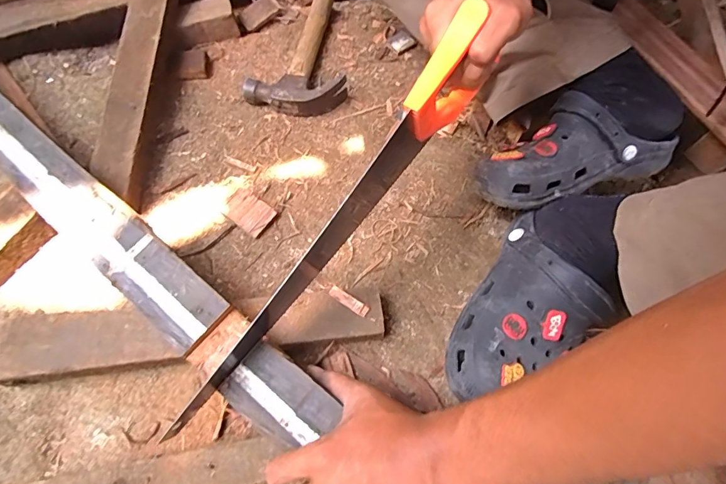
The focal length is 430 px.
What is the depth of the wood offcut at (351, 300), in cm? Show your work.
Endpoints: (329, 288), (367, 314)
Actual span ≈ 4.3 cm
Span in the image = √((367 - 329)² + (314 - 288)²) = 46 px
Distance = focal length × actual span / span in the image = 430 × 4.3 / 46 = 40.2 cm
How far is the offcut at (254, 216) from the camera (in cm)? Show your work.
Endpoints: (229, 198), (267, 227)
Actual span ≈ 5.4 cm
Span in the image = √((267 - 229)² + (227 - 198)²) = 48 px
Distance = focal length × actual span / span in the image = 430 × 5.4 / 48 = 48.4 cm
